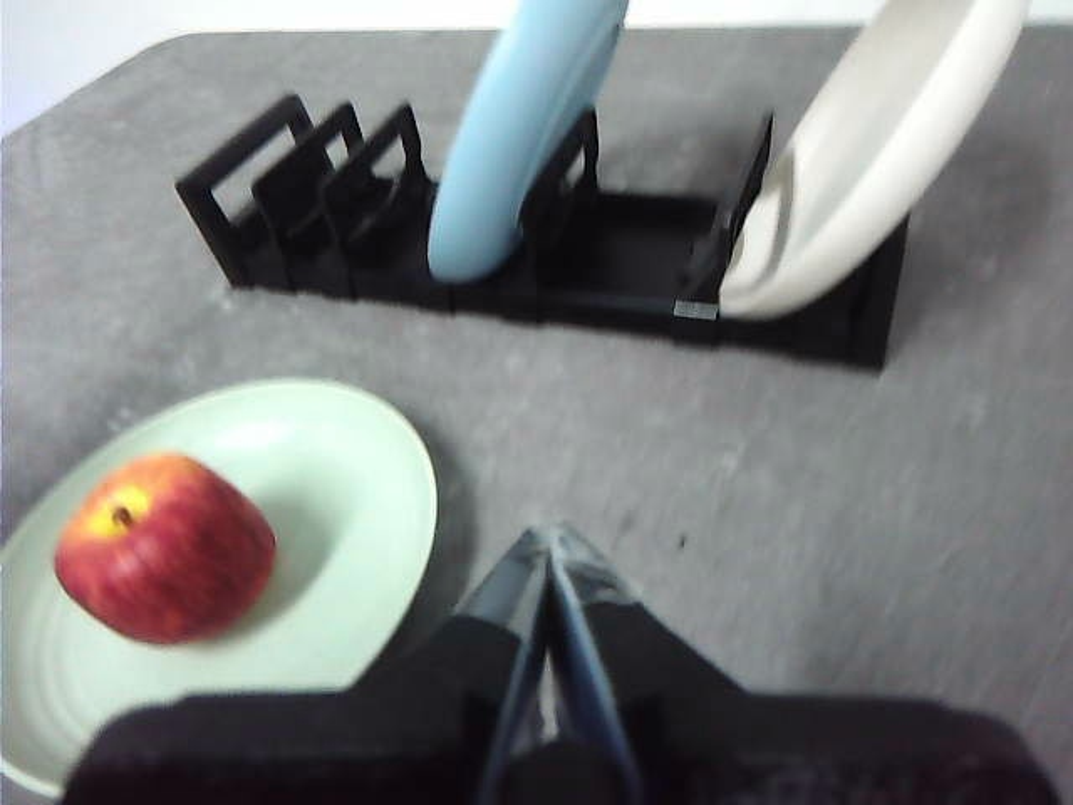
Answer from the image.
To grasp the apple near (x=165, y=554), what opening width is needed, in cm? 7.3 cm
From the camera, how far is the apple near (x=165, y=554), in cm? 27.0 cm
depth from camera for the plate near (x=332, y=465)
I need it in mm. 367 mm
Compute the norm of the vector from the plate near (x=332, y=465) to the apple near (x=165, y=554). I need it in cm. 10.5 cm
